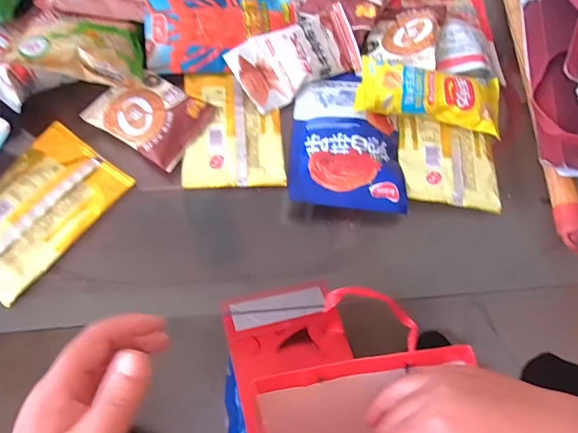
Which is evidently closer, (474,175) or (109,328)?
(109,328)

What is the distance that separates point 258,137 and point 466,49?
10.20 inches

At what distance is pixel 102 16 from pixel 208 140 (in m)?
0.175

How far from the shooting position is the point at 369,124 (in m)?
0.451

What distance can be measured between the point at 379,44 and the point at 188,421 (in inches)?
27.36

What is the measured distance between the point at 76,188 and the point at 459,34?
0.455m

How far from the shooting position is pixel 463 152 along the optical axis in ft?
1.506

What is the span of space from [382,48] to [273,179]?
207 mm

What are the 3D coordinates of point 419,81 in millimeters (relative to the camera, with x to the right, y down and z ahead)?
(135, -140, 439)

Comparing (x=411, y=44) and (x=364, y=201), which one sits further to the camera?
(x=411, y=44)

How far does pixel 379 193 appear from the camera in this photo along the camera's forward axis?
1.384 feet

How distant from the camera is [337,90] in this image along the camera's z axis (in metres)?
0.469

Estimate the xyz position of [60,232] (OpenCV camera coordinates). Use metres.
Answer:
(-0.212, 0.015, 0.387)

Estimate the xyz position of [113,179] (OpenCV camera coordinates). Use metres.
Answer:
(-0.174, -0.037, 0.413)

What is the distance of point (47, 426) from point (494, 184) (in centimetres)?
43.2

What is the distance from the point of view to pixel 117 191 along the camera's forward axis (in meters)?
0.409

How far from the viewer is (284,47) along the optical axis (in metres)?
0.457

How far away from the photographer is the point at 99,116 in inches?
16.80

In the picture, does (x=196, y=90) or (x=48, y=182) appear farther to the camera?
(x=196, y=90)

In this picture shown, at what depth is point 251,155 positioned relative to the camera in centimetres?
43.6

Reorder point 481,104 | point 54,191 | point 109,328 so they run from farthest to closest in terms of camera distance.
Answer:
point 481,104, point 54,191, point 109,328

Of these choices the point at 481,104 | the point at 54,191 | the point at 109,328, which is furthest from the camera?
the point at 481,104

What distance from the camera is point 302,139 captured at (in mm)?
443
